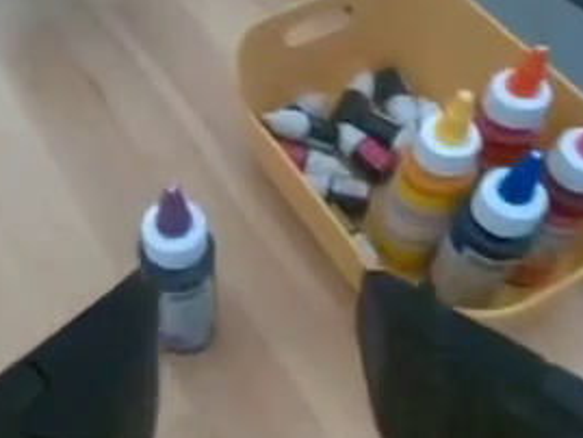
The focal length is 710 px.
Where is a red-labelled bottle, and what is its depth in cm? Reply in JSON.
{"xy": [519, 98], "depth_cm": 33.0}
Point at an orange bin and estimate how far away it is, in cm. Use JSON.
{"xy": [397, 20], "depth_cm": 43.4}
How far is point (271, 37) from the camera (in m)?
0.40
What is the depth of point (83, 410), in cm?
6.6
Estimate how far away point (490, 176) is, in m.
0.31
